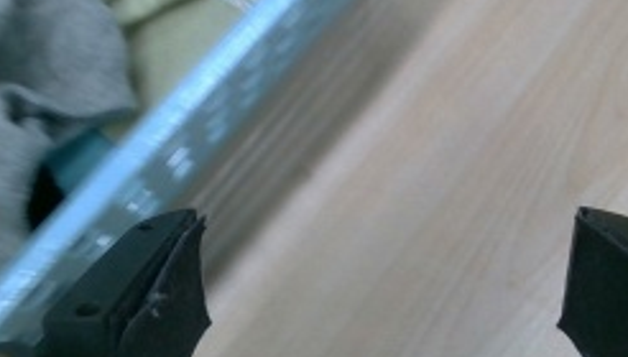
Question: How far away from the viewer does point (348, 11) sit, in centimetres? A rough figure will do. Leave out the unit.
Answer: 20

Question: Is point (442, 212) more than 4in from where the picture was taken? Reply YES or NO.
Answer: YES

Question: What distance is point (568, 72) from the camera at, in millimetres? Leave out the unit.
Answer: 209

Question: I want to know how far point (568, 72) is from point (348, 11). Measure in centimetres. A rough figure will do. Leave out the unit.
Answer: 9

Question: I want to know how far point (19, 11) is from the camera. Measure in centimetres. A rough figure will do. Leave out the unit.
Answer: 17

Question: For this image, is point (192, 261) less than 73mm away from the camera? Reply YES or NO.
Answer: NO

